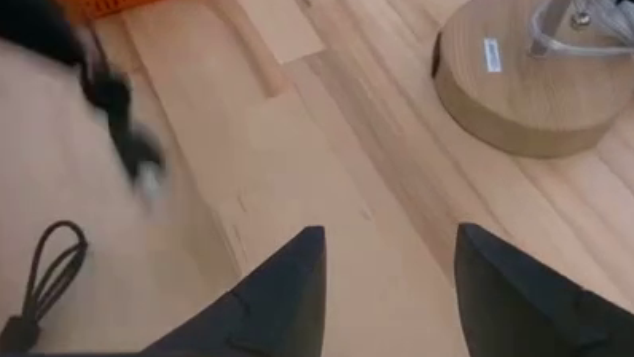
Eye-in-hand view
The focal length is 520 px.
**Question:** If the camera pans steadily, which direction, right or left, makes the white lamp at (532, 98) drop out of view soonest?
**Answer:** left

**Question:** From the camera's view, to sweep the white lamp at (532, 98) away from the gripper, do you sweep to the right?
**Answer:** yes

